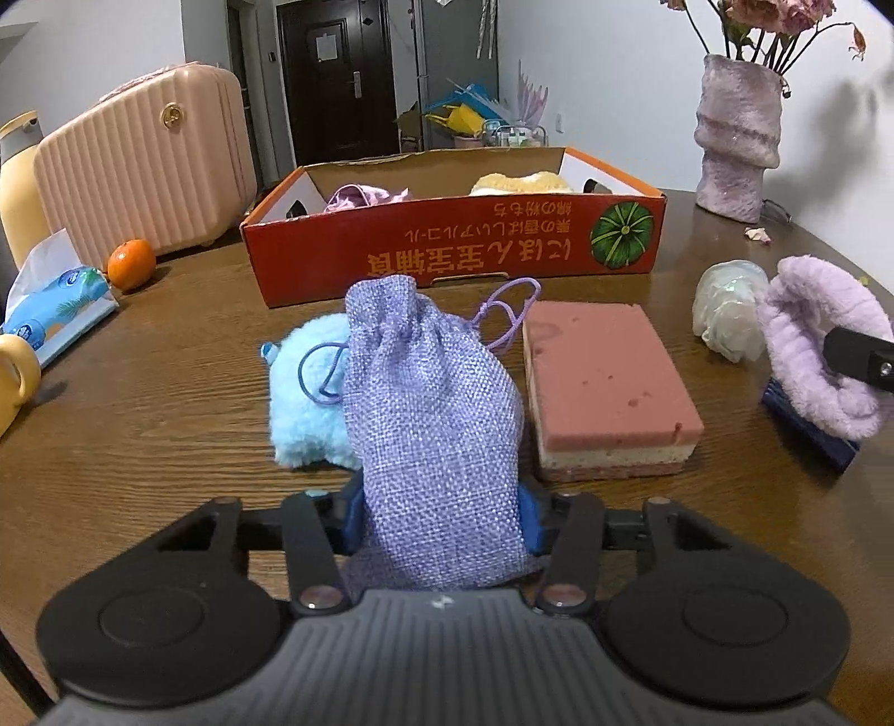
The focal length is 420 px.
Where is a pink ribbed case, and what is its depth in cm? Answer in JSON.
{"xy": [119, 175], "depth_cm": 34.2}
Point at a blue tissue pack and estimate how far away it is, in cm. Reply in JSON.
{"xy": [88, 296], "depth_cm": 29.7}
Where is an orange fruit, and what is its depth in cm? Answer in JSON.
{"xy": [132, 263], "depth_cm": 35.4}
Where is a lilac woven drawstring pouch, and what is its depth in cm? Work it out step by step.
Pixel: (433, 409)
Opposite edges: (348, 435), (520, 437)
Apparent size = sqrt((520 - 348)^2 + (437 - 435)^2) = 172 px
True size ≈ 5.6 cm
Depth = focal length * true size / apparent size = 420 * 5.6 / 172 = 13.7 cm
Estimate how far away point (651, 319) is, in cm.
26.6
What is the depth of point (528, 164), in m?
0.455
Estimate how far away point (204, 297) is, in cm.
33.2
